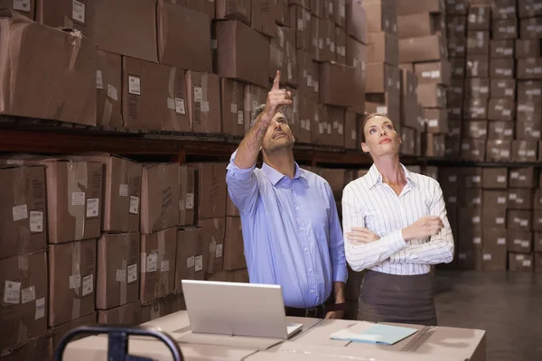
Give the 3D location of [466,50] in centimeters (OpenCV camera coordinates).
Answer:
(297, -197, 1112)

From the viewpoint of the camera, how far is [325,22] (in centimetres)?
661

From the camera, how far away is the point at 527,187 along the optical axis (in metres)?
11.0

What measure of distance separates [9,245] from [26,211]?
171 mm

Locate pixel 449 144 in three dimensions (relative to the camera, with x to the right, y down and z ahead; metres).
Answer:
(2.74, -0.55, 11.28)

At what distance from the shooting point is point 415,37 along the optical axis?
32.0ft

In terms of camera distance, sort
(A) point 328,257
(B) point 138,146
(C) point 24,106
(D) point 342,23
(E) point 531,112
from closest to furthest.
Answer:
(C) point 24,106, (A) point 328,257, (B) point 138,146, (D) point 342,23, (E) point 531,112

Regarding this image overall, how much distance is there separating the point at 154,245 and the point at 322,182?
1.02 meters

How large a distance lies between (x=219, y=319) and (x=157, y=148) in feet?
6.57

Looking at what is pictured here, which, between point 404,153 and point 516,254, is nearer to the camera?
point 404,153

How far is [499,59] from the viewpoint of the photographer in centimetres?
1101

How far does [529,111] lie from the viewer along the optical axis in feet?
35.9

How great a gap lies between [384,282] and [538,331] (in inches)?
173

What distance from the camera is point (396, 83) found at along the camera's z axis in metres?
8.28

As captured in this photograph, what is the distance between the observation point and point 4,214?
109 inches

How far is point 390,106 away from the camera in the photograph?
8008 millimetres

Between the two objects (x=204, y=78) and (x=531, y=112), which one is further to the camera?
(x=531, y=112)

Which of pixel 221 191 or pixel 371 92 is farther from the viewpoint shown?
pixel 371 92

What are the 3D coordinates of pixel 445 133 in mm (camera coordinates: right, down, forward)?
(2496, -677, 10477)

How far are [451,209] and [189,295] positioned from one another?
937cm

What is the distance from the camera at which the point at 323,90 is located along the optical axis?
257 inches

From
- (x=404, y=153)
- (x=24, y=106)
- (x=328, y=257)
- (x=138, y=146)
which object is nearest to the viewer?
(x=24, y=106)

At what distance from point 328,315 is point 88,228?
115 centimetres
